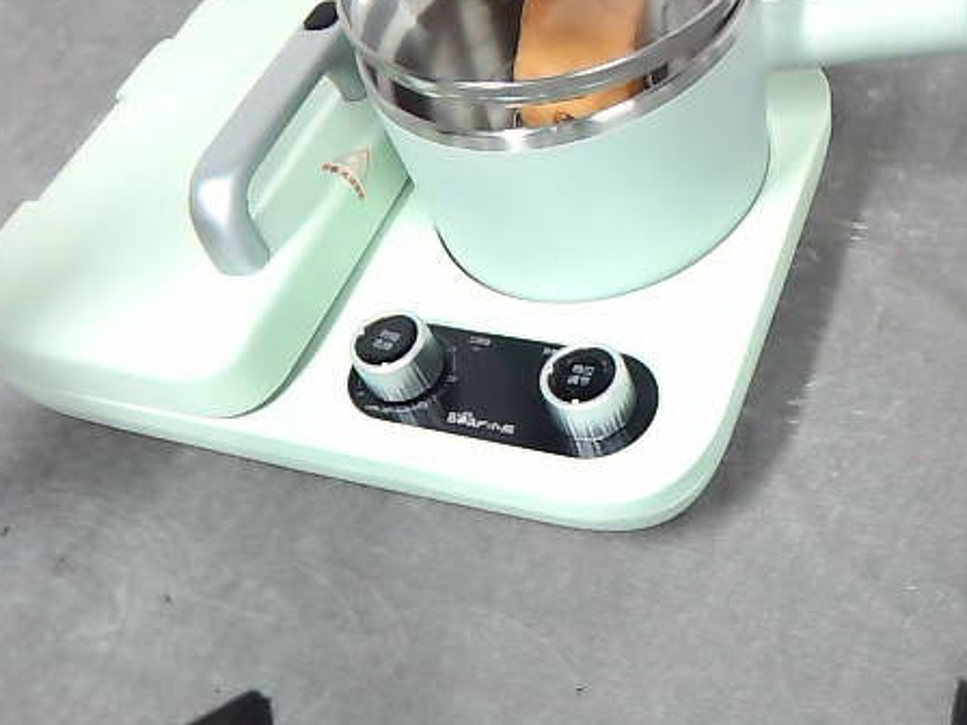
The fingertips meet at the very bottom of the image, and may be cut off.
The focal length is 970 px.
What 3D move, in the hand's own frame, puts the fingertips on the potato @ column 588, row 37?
8 mm left, then 97 mm up, then 298 mm forward
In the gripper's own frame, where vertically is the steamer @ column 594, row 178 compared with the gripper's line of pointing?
49 mm up
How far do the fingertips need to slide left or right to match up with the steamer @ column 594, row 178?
5 mm left
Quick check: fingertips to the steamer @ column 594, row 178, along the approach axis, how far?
263 mm
